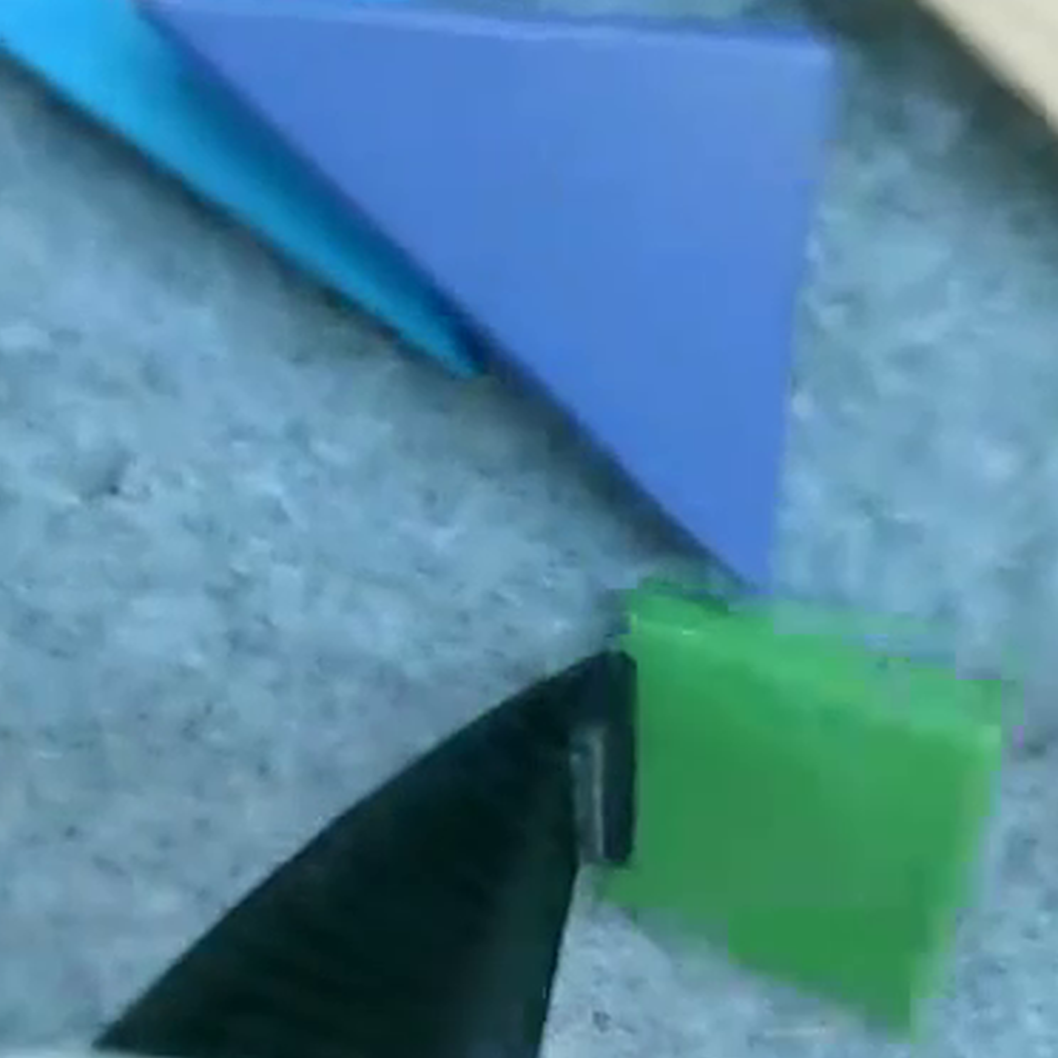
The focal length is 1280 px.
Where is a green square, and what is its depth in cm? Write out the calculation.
Position in the image: (817, 772)
Edge pixels: (638, 755), (970, 864)
Span in the image = √((970 − 638)² + (864 − 755)²) = 349 px
Physical span ≈ 3.3 cm
Distance from the camera = focal length × physical span ÷ span in the image = 1280 × 3.3 ÷ 349 = 12.1 cm
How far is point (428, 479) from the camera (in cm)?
11.7
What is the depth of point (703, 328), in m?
0.101
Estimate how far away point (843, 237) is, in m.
0.107
